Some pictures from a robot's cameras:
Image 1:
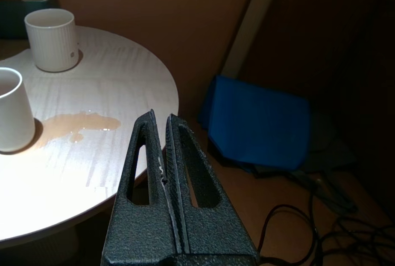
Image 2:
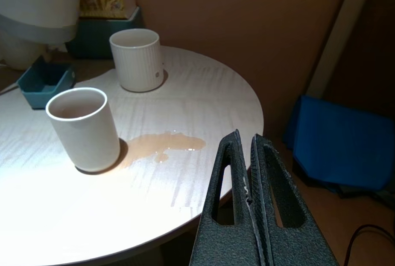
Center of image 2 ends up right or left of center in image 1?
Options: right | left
left
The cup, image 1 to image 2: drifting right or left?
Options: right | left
right
